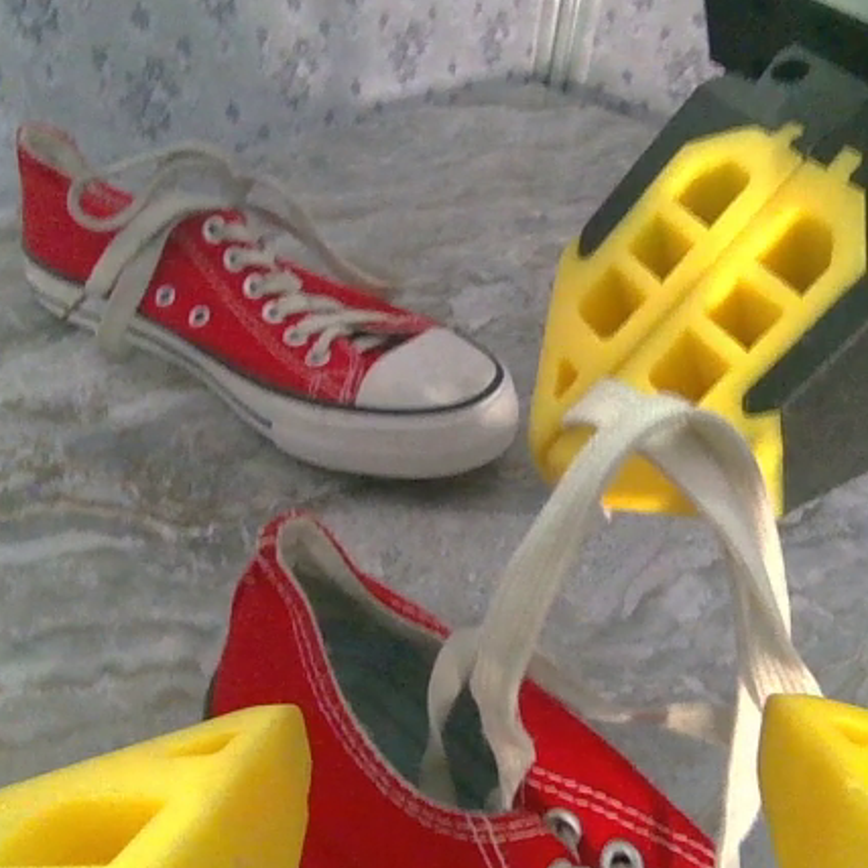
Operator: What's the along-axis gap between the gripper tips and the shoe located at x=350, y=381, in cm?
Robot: The shoe located at x=350, y=381 is 20.8 cm ahead.
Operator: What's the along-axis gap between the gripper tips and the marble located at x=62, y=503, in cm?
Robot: The marble located at x=62, y=503 is 17.6 cm ahead.
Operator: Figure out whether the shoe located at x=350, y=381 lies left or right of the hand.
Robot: I'd say left.
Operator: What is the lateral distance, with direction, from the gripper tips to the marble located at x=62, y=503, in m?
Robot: Roughly 0.166 m left for the marble located at x=62, y=503.
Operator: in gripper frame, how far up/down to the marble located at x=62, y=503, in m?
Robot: The up/down offset of the marble located at x=62, y=503 from the tool axis, in the end effector's frame, is 0.070 m down.
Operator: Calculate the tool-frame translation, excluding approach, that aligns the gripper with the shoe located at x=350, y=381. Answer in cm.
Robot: The in-plane displacement from the gripper axis to the shoe located at x=350, y=381 amounts to 6.5 cm left and 3.5 cm down.
